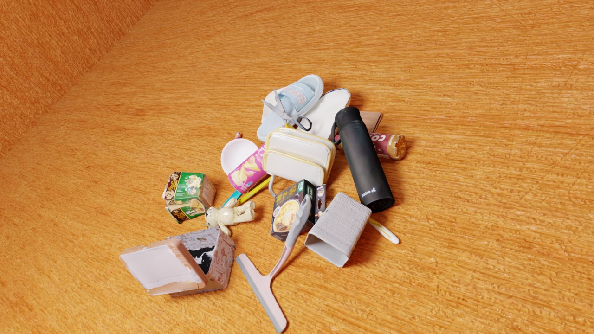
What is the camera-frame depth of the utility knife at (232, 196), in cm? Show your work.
Edges: (205, 223), (238, 191)
True size across the view ≈ 12.4 cm
Size in the image = √((238 - 205)² + (223 - 191)²) = 46 px
Focal length ≈ 430 px
Distance from the camera = focal length × true size / size in the image = 430 × 12.4 / 46 = 115.9 cm
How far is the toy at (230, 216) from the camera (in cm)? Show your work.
Edges: (206, 225), (255, 205)
True size across the view ≈ 13.4 cm
Size in the image = √((255 - 206)² + (225 - 205)²) = 53 px
Distance from the camera = focal length × true size / size in the image = 430 × 13.4 / 53 = 108.7 cm
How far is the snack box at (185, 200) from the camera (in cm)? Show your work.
Edges: (162, 196), (215, 196)
True size across the view ≈ 14.7 cm
Size in the image = 215 - 162 = 53 px
Distance from the camera = focal length × true size / size in the image = 430 × 14.7 / 53 = 119.3 cm
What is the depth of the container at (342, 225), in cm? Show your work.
Edges: (356, 200), (322, 257)
True size across the view ≈ 13.2 cm
Size in the image = √((356 - 322)² + (257 - 200)²) = 66 px
Distance from the camera = focal length × true size / size in the image = 430 × 13.2 / 66 = 86.0 cm
